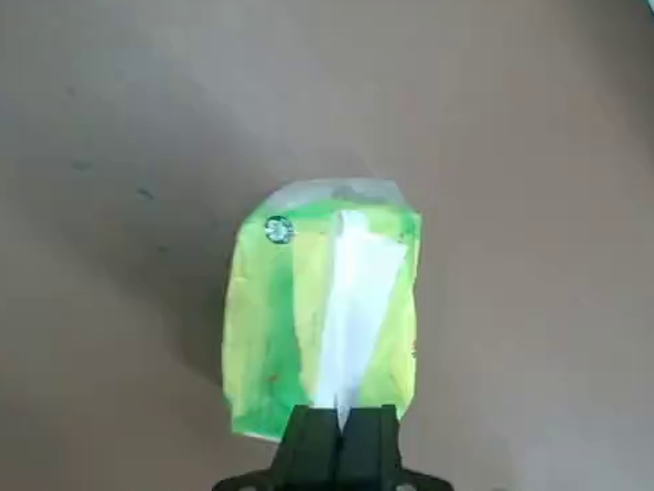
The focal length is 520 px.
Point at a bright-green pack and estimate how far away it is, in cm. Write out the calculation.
Location: (287, 321)
Edges: (227, 305), (414, 312)
Size in the image = √((414 − 227)² + (312 − 305)²) = 187 px
Physical size ≈ 10.3 cm
Depth = focal length × physical size ÷ size in the image = 520 × 10.3 ÷ 187 = 28.6 cm
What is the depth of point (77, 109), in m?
0.27
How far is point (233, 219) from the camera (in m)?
0.30
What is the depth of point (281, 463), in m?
0.12
